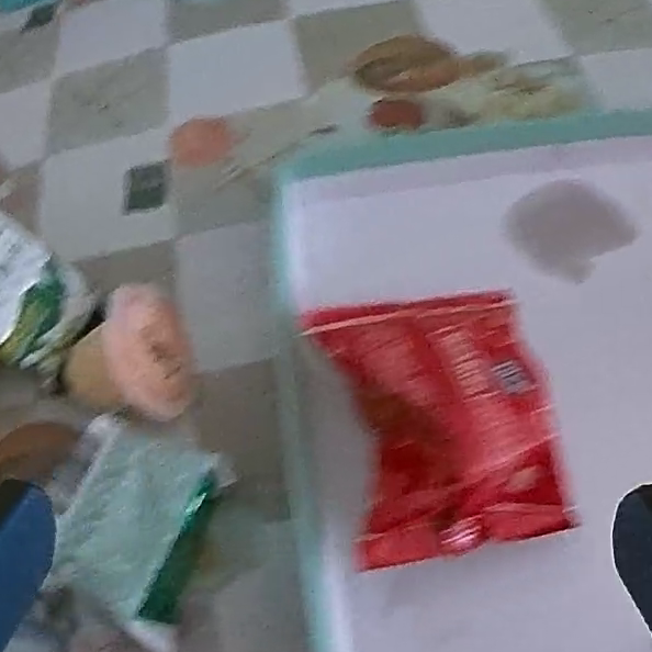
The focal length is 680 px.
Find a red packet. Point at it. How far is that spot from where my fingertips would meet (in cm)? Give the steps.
Where the fingertips would meet: pixel (333, 473), depth ~ 12.9 cm
Red packet: pixel (447, 383), depth ~ 19.6 cm
Forward = object depth - fingertip depth = 19.6 - 12.9 = 6.7 cm
Right of the fingertips ~ 3.4 cm
Down from the fingertips ~ -0.8 cm
Distance = sqrt(forward**2 + right**2 + down**2) = sqrt(6.7**2 + 3.4**2 + (-0.8)**2) = 7.6 cm
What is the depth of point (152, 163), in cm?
30.0
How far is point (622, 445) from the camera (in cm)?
21.9
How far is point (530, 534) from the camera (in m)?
0.19
